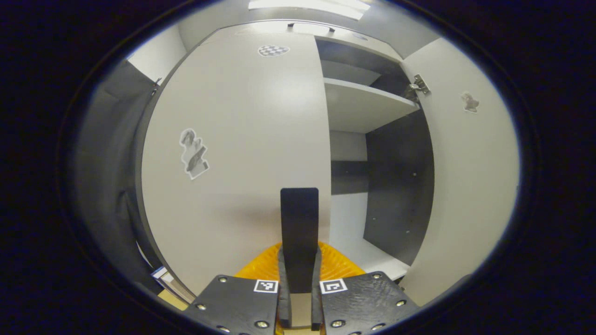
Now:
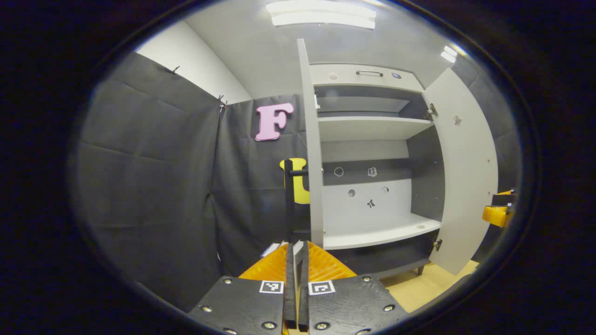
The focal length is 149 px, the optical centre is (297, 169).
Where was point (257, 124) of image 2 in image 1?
hidden
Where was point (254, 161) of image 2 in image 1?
hidden
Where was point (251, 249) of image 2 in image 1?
hidden
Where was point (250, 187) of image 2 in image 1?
hidden
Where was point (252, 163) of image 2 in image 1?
hidden
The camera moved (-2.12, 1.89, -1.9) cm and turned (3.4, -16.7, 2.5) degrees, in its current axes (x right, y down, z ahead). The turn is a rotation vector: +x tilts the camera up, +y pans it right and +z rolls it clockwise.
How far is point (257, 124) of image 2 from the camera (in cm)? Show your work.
Match in image 1: hidden, so can't triangulate
Depth by eye ≈ 76.8 cm
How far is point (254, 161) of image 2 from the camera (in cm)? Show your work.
Match in image 1: hidden, so can't triangulate
Depth by eye ≈ 73.7 cm
